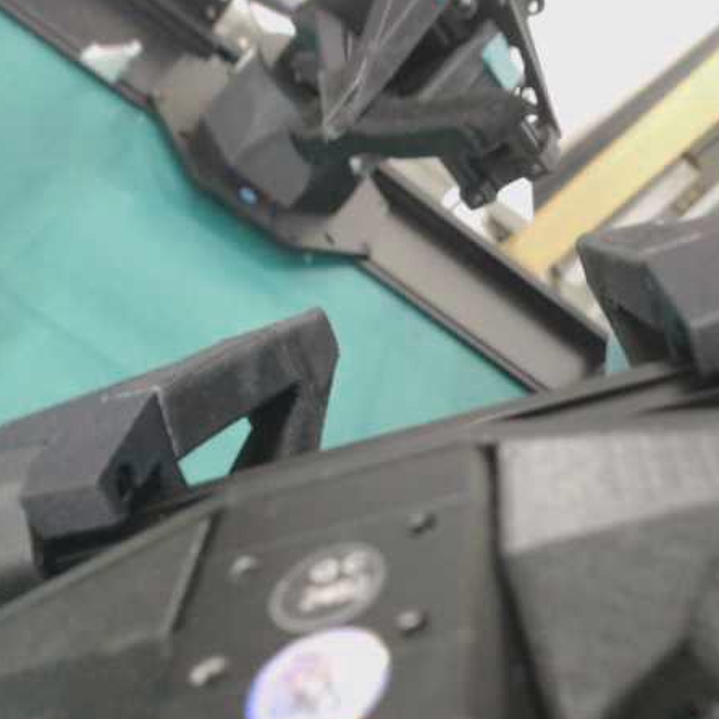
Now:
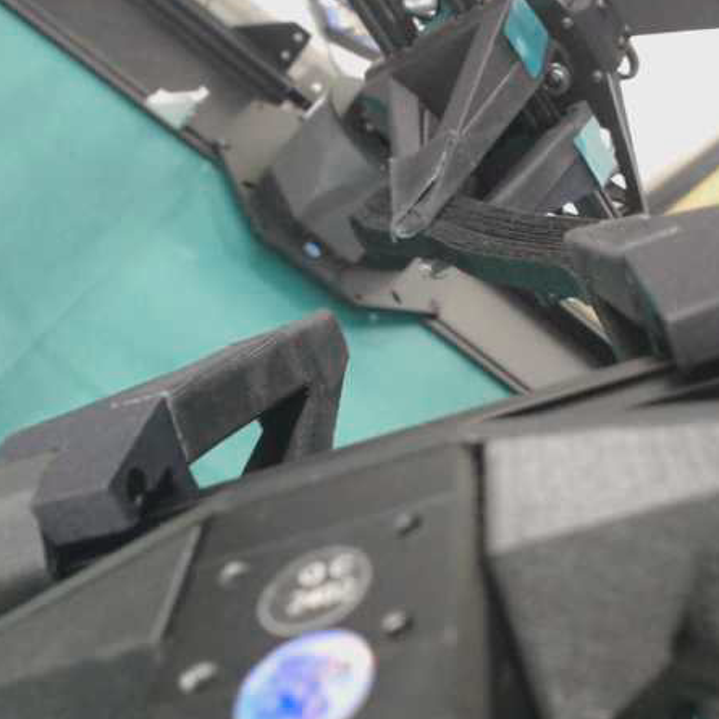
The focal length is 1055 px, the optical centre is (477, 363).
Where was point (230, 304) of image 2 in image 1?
[172, 247]
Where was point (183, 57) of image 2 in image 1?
[113, 15]
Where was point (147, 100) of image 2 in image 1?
[82, 56]
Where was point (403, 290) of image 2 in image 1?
[335, 232]
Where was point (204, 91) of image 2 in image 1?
[136, 46]
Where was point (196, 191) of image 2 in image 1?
[133, 142]
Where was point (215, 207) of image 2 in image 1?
[152, 157]
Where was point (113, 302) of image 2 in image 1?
[62, 244]
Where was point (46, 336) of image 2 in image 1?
[1, 274]
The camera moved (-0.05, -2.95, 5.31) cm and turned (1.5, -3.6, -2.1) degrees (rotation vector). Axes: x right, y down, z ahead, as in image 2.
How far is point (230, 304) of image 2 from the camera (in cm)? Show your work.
In image 1: (172, 247)
Lens distortion: small
With the camera's turn undone = (172, 247) rotated by (-1.5, 3.6, 2.1) degrees = (247, 267)
Shift in y = 267 - 304 = -37 px
Pixels from centre = 267 - 363 = -96 px
Depth = (focal length * move down - pixels from centre * move ahead) / shift = (1055 * (-2.95) - (-96) * 5.31) / (-37) = (-3112.25 - (-509.76)) / (-37) = -2602.49 / (-37) = 70.3 cm
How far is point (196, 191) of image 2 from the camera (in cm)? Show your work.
In image 1: (133, 142)
Lens distortion: small
With the camera's turn undone = (133, 142) rotated by (-1.5, 3.6, 2.1) degrees = (214, 163)
Shift in y = 163 - 191 = -28 px
Pixels from centre = 163 - 363 = -200 px
Depth = (focal length * move down - pixels from centre * move ahead) / shift = (1055 * (-2.95) - (-200) * 5.31) / (-28) = (-3112.25 - (-1062)) / (-28) = -2050.25 / (-28) = 73.2 cm
